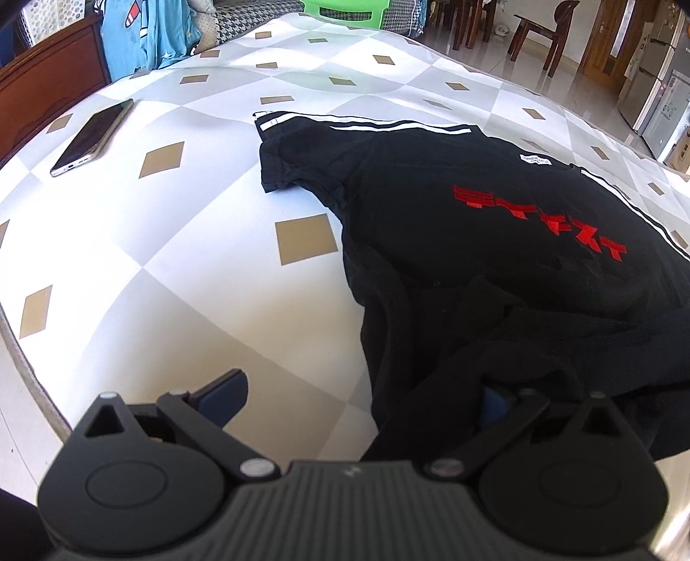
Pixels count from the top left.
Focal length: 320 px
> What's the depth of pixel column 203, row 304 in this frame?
roughly 0.197m
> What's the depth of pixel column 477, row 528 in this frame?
roughly 0.041m
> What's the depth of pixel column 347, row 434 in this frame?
roughly 0.171m
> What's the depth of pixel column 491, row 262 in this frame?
roughly 0.223m
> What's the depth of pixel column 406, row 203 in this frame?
roughly 0.250m
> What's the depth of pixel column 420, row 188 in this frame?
roughly 0.262m
